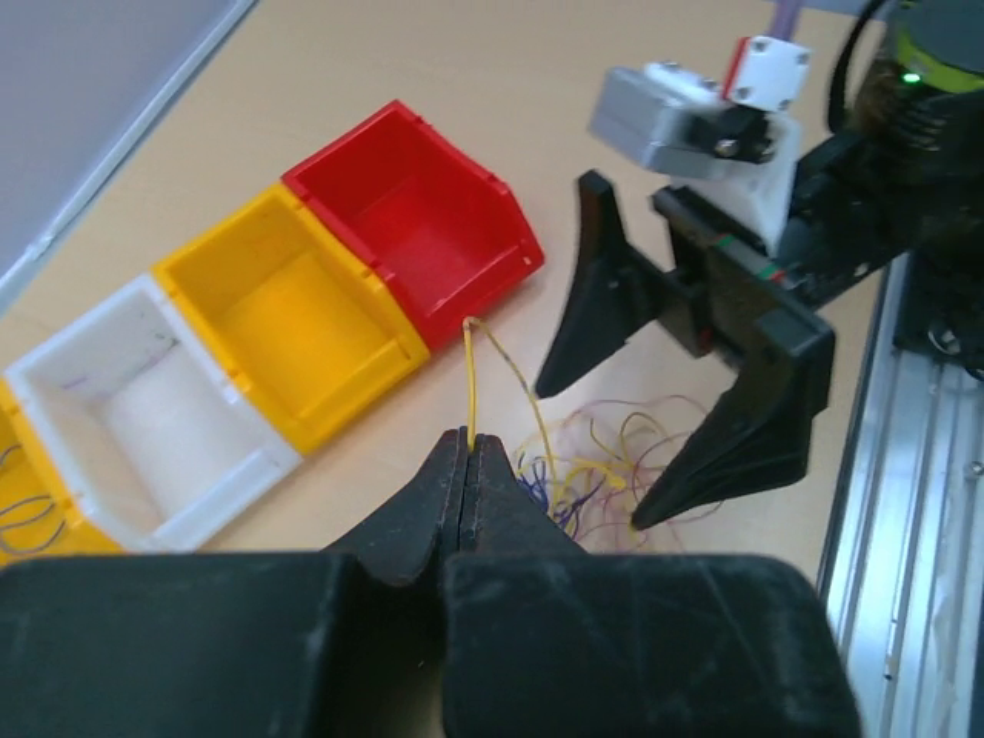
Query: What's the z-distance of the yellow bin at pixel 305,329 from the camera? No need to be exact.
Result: 50cm
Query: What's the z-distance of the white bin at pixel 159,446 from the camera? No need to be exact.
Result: 47cm
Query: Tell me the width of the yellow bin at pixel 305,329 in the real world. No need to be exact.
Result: 12cm
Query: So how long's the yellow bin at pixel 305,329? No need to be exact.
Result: 18cm
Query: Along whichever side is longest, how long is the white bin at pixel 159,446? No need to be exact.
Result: 18cm
